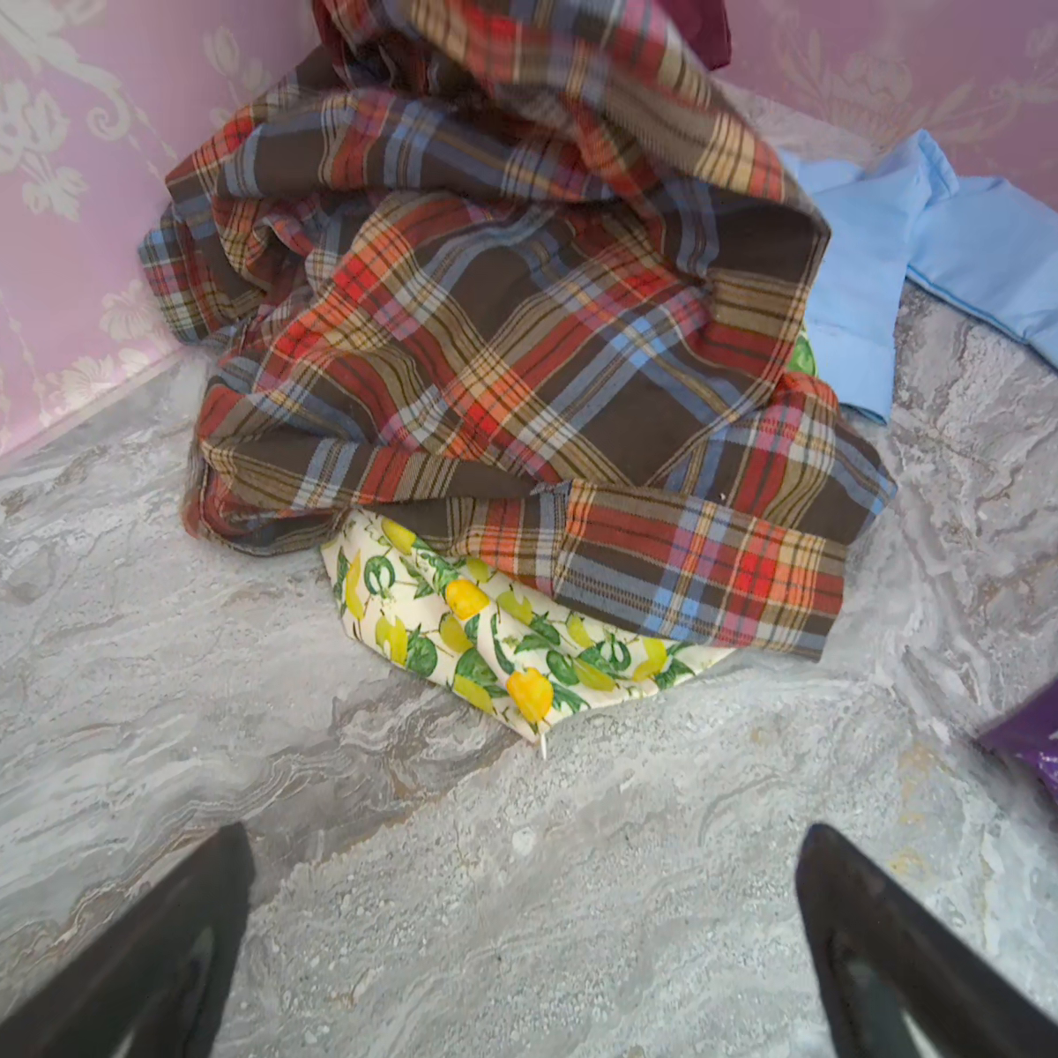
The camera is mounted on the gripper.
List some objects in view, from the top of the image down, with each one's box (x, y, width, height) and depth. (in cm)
1. plaid cloth: [141, 0, 753, 656]; 31.1 cm
2. lemon print cloth: [321, 510, 411, 231]; 26.1 cm

